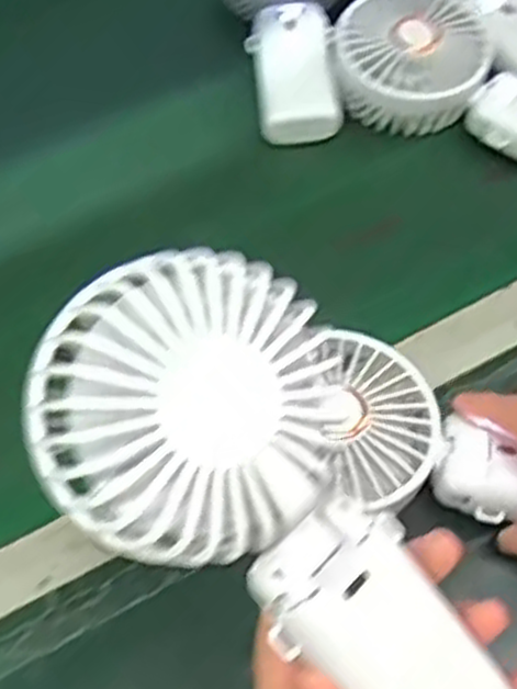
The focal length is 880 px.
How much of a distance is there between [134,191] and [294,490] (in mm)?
351

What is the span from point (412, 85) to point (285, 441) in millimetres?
320

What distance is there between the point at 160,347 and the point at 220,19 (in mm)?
383

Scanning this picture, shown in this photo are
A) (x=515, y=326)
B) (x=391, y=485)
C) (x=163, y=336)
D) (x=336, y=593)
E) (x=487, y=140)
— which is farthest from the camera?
(x=487, y=140)

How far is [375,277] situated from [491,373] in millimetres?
115

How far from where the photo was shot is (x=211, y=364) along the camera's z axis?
0.761 ft

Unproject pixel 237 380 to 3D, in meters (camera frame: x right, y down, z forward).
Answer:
(-0.006, 0.010, 0.234)

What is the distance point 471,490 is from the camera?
14.34 inches

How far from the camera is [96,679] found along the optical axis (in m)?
0.359

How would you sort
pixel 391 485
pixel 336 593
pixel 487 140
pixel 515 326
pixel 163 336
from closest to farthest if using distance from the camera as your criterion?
pixel 163 336 → pixel 336 593 → pixel 391 485 → pixel 515 326 → pixel 487 140

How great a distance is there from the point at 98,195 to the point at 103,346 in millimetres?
352

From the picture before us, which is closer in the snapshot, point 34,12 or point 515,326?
point 515,326

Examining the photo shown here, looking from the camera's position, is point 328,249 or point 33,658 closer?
point 33,658

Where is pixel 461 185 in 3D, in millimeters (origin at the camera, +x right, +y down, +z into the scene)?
(116, -90, 501)

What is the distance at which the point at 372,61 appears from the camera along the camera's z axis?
19.64 inches

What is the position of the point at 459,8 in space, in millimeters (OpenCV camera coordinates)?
(117, -195, 514)

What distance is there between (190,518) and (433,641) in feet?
0.306

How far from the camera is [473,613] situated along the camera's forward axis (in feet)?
0.901

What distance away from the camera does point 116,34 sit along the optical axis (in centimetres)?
53.7

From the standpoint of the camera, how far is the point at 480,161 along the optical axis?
50.4 cm

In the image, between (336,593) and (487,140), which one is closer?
(336,593)

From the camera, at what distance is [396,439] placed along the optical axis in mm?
362

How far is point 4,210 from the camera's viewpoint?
22.21 inches
